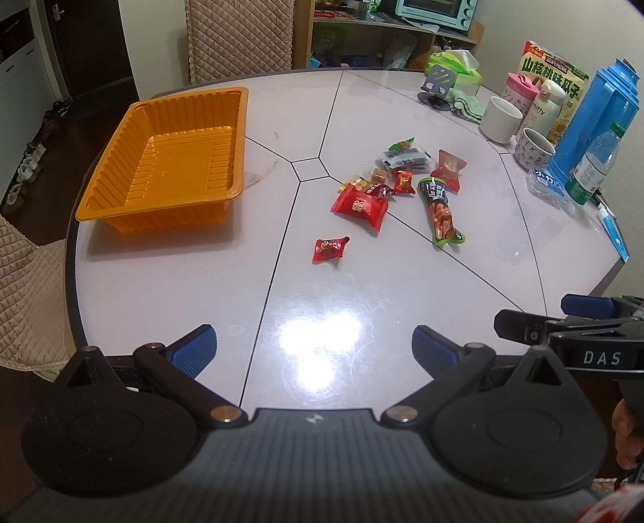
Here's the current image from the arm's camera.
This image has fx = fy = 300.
[request] Need depth of the bench at (169, 298) from the camera. Don't use digits.
[reply] Thirty-one centimetres.
[request] Say the depth of the long green bag at (440, 208). Don't use digits.
[reply] Thirty-eight centimetres.
[request] How far off is the red packet at (359, 205) from whoever took this picture? Don't use digits.
[reply] Thirty-seven centimetres.
[request] Let me know the depth of the orange tray at (171, 155). Don't use digits.
[reply] Forty-three centimetres.
[request] What distance is the point at (336, 18) from the camera at? Don't use digits.
[reply] Eighty-seven centimetres.
